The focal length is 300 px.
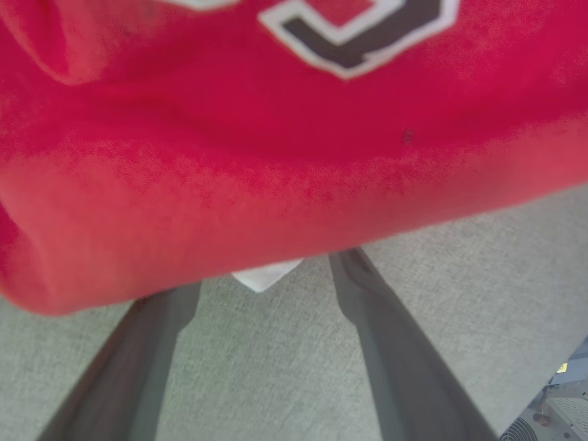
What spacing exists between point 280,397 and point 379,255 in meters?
0.07

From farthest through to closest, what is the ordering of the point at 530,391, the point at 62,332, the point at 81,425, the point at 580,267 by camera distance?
1. the point at 530,391
2. the point at 580,267
3. the point at 62,332
4. the point at 81,425

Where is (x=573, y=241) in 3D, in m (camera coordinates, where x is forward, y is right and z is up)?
(0.124, 0.116, -0.009)

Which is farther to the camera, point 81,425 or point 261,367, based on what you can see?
point 261,367

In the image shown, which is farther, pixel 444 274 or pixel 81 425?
pixel 444 274

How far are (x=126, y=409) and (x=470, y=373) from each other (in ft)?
0.48

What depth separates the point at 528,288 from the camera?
12.8 cm

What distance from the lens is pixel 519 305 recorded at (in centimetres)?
13.1

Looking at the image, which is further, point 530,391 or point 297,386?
point 530,391

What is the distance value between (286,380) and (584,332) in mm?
154

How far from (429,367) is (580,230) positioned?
4.44 inches

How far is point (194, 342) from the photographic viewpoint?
11.1cm

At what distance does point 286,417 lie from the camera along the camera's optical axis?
130mm

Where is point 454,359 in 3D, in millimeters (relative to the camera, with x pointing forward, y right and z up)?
(135, 71, -62)

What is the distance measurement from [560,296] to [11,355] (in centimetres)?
23.1

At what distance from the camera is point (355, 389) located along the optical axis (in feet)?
0.43

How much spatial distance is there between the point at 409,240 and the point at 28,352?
14.8 cm

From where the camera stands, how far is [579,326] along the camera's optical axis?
0.15 m

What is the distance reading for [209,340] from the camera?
11.1cm

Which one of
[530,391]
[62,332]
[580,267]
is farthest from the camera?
[530,391]

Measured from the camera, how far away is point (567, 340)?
5.96 inches

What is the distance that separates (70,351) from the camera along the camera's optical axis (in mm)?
108

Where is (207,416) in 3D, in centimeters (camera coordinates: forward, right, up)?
(12.5, -3.6, -8.2)
